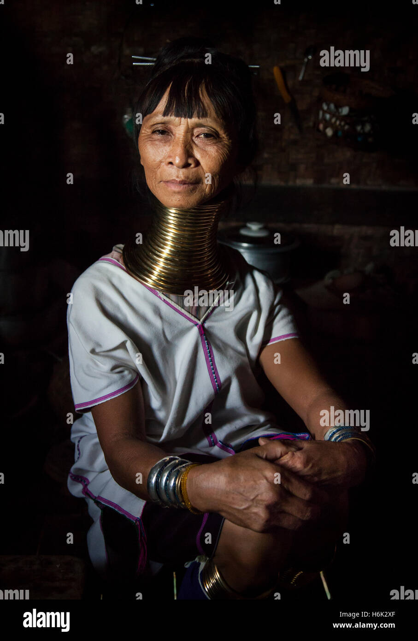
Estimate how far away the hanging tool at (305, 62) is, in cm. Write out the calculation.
Edge pixels: (314, 46), (298, 80)
Physical span parallel to the image plane ≈ 24.0 cm
Span in pixels = √((314 - 298)² + (80 - 46)²) = 38 px
Focal length ≈ 500 px
Depth = focal length · physical span / span in pixels = 500 · 24.0 / 38 = 315.8 cm
